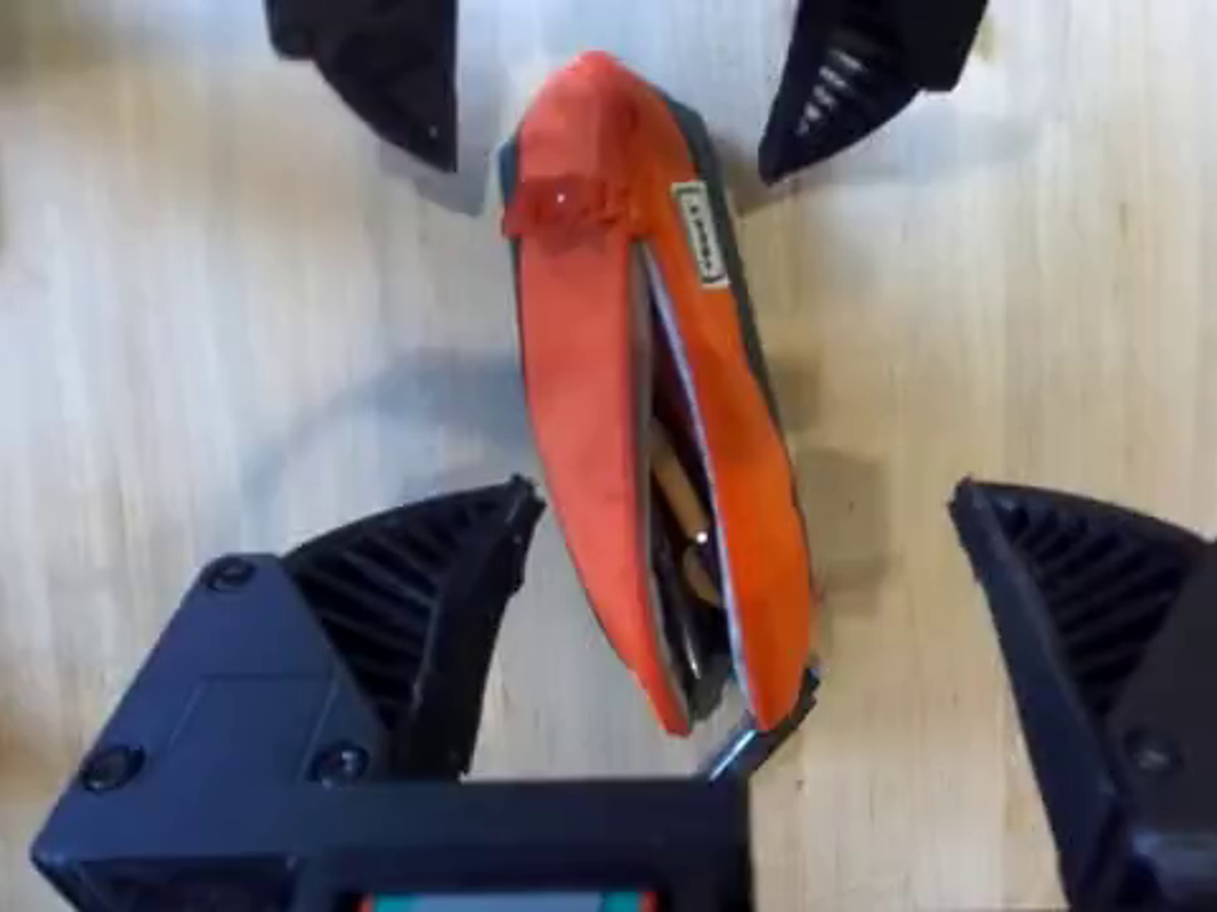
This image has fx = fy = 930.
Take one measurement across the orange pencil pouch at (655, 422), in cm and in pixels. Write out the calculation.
Real size ≈ 22.6 cm
Edge pixels: (568, 62), (721, 695)
Size in pixels = √((721 - 568)² + (695 - 62)²) = 651 px
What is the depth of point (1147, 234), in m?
0.41
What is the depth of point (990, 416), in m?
0.40
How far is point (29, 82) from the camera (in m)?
0.31
